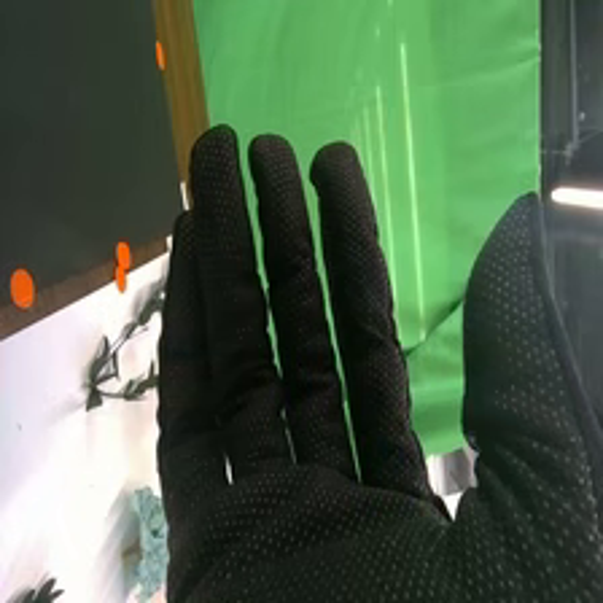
Question: Tell me how far into the scene the spot at pixel (154, 563) sits, measured from the camera. No need to be exact. Reply in plain English.
Answer: That's 237 mm.

Question: Point to the pale blue flower, then give the depth in millimetres. It may not be in the frame, in which case answer "can't see it".
Answer: (152, 531), 237 mm

